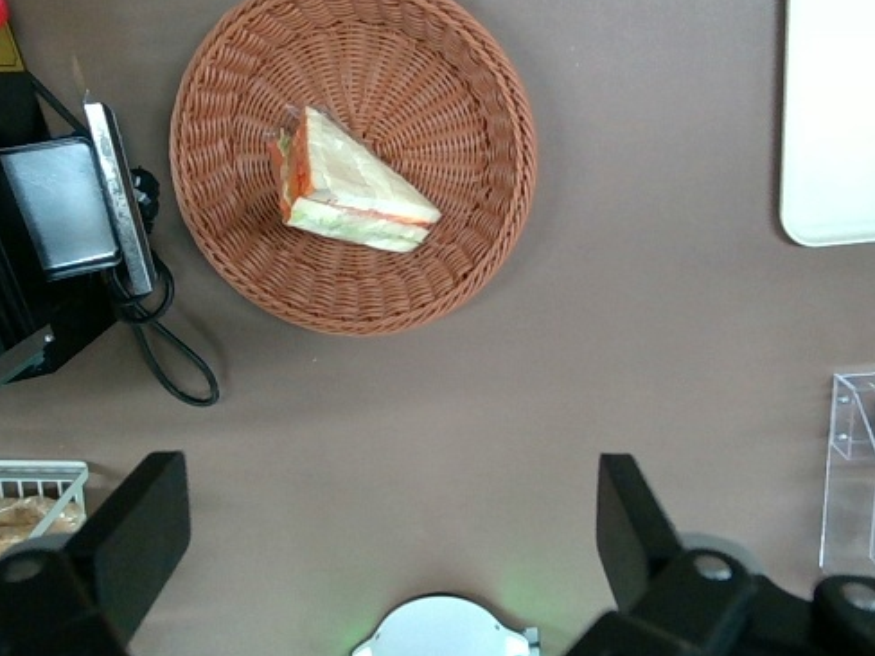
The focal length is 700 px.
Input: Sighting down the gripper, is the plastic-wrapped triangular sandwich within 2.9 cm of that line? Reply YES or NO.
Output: NO
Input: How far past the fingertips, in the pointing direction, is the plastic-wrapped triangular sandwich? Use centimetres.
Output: 34.5 cm
